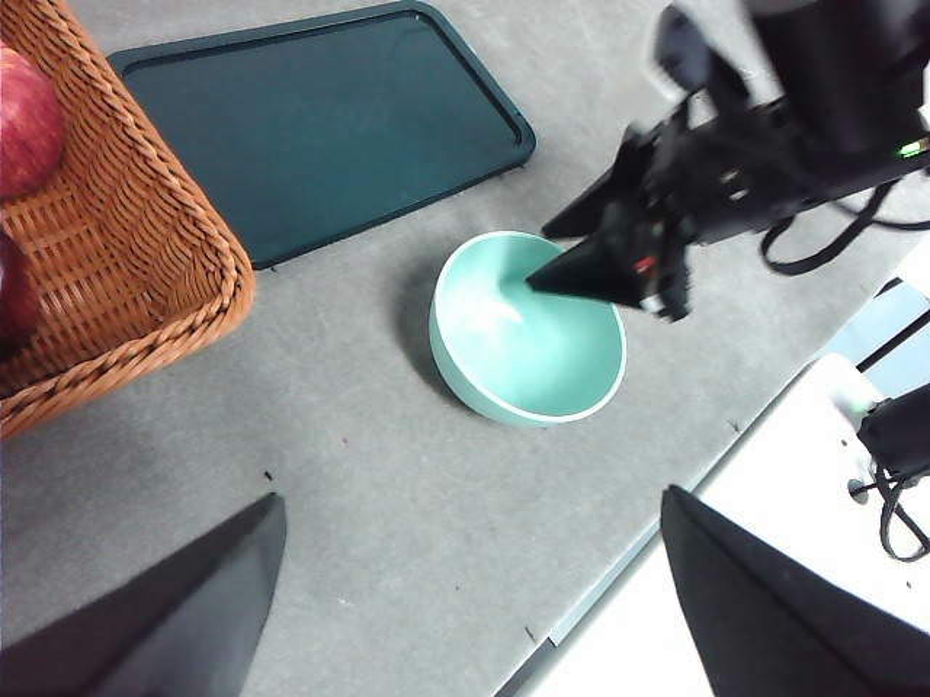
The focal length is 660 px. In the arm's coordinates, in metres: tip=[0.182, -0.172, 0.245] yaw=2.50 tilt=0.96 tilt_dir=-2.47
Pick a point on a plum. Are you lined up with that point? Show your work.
Plum: at (12, 291)
Where the gripper would land if it went straight down: (311, 662)
Error right in the picture: about -0.142 m
Error up in the picture: about 0.118 m
Picture right, in the arm's axes = (cos(yaw), sin(yaw)) = (cos(2.50), sin(2.50)) = (-0.801, 0.598)
Picture up, in the arm's axes = (-sin(yaw), cos(yaw)) = (-0.598, -0.801)
Move = error right * picture right + error up * picture up = -0.142 * (-0.801, 0.598) + 0.118 * (-0.598, -0.801) = (0.043, -0.179) m
Goal = tip + move = (0.182, -0.172) + (0.043, -0.179) = (0.225, -0.351) m
Length of the move = sqrt(0.043^2 + (-0.179)^2) = 0.184 m
Lined up (within 0.02 m)? 0.184 >= 0.02, so no
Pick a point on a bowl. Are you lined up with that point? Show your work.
Bowl: at (502, 350)
Where the gripper would land if it went straight down: (311, 662)
Error right in the picture: about 0.096 m
Error up in the picture: about 0.184 m
Picture right, in the arm's axes = (cos(yaw), sin(yaw)) = (cos(2.50), sin(2.50)) = (-0.801, 0.598)
Picture up, in the arm's axes = (-sin(yaw), cos(yaw)) = (-0.598, -0.801)
Move = error right * picture right + error up * picture up = 0.096 * (-0.801, 0.598) + 0.184 * (-0.598, -0.801) = (-0.187, -0.090) m
Goal = tip + move = (0.182, -0.172) + (-0.187, -0.090) = (-0.005, -0.262) m
Length of the move = sqrt((-0.187)^2 + (-0.090)^2) = 0.208 m
Lined up (within 0.02 m)? 0.208 >= 0.02, so no
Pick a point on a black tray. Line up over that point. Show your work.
Black tray: at (321, 122)
Where the gripper would land if it went straight down: (311, 662)
Error right in the picture: about -0.038 m
Error up in the picture: about 0.323 m
Picture right, in the arm's axes = (cos(yaw), sin(yaw)) = (cos(2.50), sin(2.50)) = (-0.801, 0.598)
Picture up, in the arm's axes = (-sin(yaw), cos(yaw)) = (-0.598, -0.801)
Move = error right * picture right + error up * picture up = -0.038 * (-0.801, 0.598) + 0.323 * (-0.598, -0.801) = (-0.163, -0.281) m
Goal = tip + move = (0.182, -0.172) + (-0.163, -0.281) = (0.019, -0.453) m
Length of the move = sqrt((-0.163)^2 + (-0.281)^2) = 0.325 m
Lined up already (within 0.02 m)? 0.325 >= 0.02, so no
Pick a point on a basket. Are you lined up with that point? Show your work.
Basket: at (118, 278)
Where the gripper would land if it went straight down: (311, 662)
Error right in the picture: about -0.122 m
Error up in the picture: about 0.171 m
Picture right, in the arm's axes = (cos(yaw), sin(yaw)) = (cos(2.50), sin(2.50)) = (-0.801, 0.598)
Picture up, in the arm's axes = (-sin(yaw), cos(yaw)) = (-0.598, -0.801)
Move = error right * picture right + error up * picture up = -0.122 * (-0.801, 0.598) + 0.171 * (-0.598, -0.801) = (-0.005, -0.210) m
Goal = tip + move = (0.182, -0.172) + (-0.005, -0.210) = (0.177, -0.382) m
Length of the move = sqrt((-0.005)^2 + (-0.210)^2) = 0.210 m
Lined up (within 0.02 m)? 0.210 >= 0.02, so no
